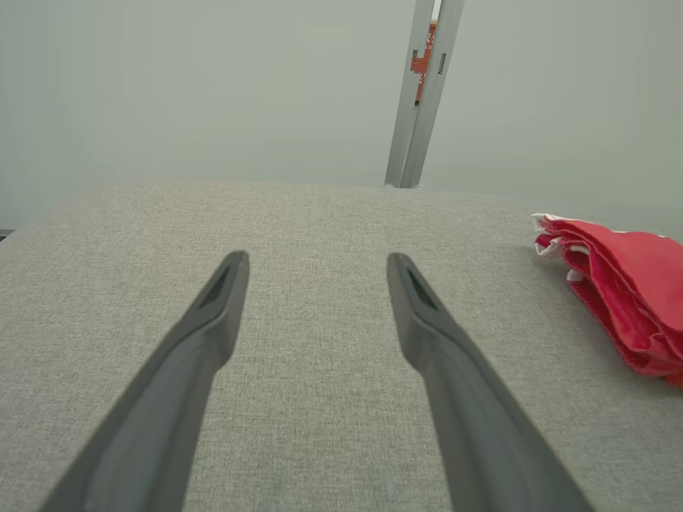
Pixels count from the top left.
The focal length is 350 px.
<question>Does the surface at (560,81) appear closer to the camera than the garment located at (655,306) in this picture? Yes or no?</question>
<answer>no</answer>
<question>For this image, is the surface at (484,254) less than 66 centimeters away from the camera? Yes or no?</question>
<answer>yes</answer>
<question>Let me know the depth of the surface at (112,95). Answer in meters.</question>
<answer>0.614 meters</answer>
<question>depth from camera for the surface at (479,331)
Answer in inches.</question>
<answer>9.8 inches</answer>
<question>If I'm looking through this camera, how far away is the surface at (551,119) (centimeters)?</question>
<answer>70.9 centimeters</answer>
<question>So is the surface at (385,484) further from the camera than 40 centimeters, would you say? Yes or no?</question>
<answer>no</answer>
